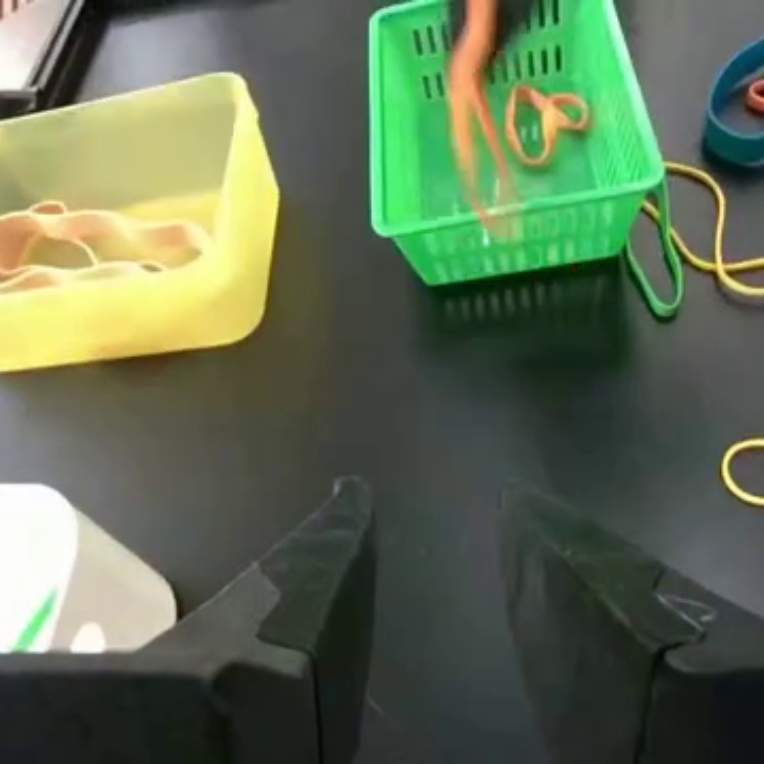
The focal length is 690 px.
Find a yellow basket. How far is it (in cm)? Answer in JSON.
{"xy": [149, 155], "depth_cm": 37.3}
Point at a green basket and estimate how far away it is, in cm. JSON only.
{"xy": [565, 56], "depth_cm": 35.6}
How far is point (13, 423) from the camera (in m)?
0.353
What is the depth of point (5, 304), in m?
0.304
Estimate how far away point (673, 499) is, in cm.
25.2
